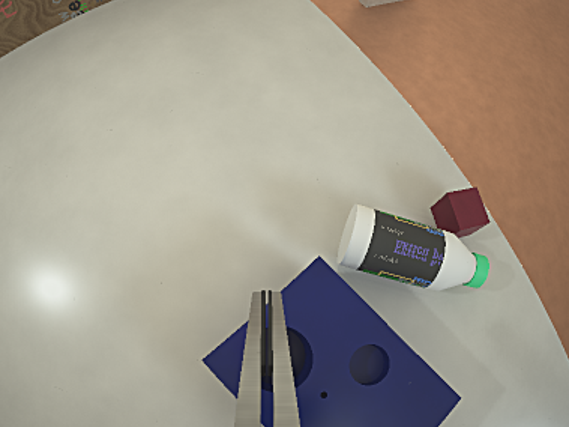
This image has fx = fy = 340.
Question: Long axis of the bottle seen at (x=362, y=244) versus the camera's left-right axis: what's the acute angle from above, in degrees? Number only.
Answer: 16

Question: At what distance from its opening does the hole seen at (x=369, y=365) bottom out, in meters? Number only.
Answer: 0.012

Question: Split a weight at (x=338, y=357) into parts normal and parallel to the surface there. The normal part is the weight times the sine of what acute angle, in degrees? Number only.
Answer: 90

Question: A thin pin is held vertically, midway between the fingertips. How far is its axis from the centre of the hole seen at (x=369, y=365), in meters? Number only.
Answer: 0.080

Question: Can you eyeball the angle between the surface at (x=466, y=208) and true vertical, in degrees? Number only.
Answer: 90

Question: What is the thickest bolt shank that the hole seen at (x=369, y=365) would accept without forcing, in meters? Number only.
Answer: 0.029

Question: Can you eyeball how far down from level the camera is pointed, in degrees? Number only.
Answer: 69

